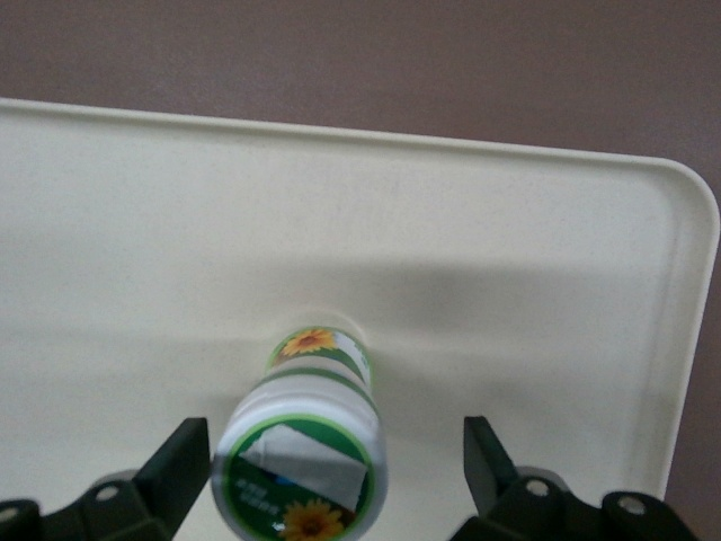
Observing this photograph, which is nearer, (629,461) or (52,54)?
(52,54)

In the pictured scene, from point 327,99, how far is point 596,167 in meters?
0.13

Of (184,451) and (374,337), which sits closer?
(184,451)

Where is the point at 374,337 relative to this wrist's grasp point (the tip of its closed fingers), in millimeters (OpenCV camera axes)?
(14, -21, 58)

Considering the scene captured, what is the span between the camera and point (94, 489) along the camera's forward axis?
96 mm

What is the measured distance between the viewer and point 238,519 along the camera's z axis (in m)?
0.12

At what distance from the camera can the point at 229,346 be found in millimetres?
210

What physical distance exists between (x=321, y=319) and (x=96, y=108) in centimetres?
13.7

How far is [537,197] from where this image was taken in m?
0.20

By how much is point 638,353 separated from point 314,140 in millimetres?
191

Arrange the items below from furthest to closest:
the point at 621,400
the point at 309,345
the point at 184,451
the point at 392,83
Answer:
the point at 621,400 > the point at 392,83 > the point at 309,345 > the point at 184,451

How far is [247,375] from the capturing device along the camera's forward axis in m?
0.21

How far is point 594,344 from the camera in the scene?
0.22 meters

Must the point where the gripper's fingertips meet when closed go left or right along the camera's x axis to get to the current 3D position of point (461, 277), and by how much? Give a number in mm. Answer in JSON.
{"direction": "right", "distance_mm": 56}

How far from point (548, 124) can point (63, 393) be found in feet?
0.88

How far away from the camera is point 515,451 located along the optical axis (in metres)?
0.22

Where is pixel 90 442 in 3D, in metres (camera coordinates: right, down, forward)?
(-0.138, 0.086, 0.215)

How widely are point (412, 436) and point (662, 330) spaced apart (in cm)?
13.7

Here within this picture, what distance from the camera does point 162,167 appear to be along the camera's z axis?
19.7 centimetres

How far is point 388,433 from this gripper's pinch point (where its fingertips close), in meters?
0.07

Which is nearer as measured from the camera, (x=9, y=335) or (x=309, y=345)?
(x=309, y=345)

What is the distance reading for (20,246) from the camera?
0.655 feet

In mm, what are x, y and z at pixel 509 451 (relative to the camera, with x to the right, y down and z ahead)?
(75, 94, 224)

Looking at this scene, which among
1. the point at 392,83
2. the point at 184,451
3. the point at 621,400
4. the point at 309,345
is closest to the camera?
the point at 184,451

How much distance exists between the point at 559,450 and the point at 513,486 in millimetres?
152

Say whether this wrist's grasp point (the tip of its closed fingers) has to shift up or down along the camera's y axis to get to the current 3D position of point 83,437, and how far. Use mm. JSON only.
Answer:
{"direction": "down", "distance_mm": 30}

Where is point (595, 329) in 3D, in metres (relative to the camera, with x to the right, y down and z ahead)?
(0.115, 0.029, 0.216)
